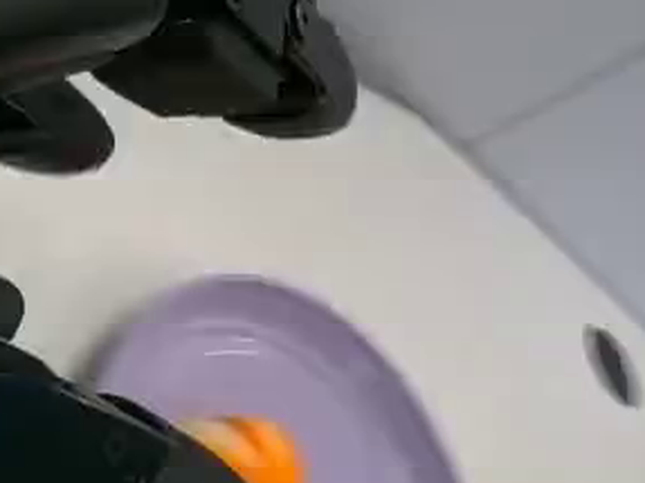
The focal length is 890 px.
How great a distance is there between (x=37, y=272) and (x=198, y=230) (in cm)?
9.1

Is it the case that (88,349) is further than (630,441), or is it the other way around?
(630,441)

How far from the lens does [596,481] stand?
0.542 m

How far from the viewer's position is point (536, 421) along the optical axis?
51.8cm

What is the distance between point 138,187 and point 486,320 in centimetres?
25.4

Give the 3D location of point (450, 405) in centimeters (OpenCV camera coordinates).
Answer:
(6.3, 8.2, 45.7)

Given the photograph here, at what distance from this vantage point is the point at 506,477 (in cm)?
46.7

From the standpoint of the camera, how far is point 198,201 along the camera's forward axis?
1.238 feet

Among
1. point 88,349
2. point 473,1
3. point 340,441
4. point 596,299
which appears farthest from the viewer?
point 596,299

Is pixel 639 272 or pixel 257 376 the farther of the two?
pixel 639 272

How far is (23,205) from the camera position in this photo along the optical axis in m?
0.298

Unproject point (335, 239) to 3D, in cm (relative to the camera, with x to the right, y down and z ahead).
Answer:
(0.6, -0.1, 44.9)

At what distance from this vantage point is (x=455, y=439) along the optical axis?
1.458 feet

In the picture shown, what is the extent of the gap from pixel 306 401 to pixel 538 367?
0.232m

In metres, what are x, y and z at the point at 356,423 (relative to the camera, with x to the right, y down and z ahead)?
(0.013, 0.077, 0.380)

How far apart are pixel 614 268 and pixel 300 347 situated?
379 millimetres

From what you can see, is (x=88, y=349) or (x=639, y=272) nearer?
(x=88, y=349)

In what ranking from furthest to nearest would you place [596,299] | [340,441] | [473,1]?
[596,299] → [473,1] → [340,441]

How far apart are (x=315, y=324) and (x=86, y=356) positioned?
0.110 metres

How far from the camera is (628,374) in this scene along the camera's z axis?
656 mm

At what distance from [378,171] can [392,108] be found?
0.068 m

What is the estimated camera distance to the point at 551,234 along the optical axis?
659mm

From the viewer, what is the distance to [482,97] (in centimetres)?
57.6
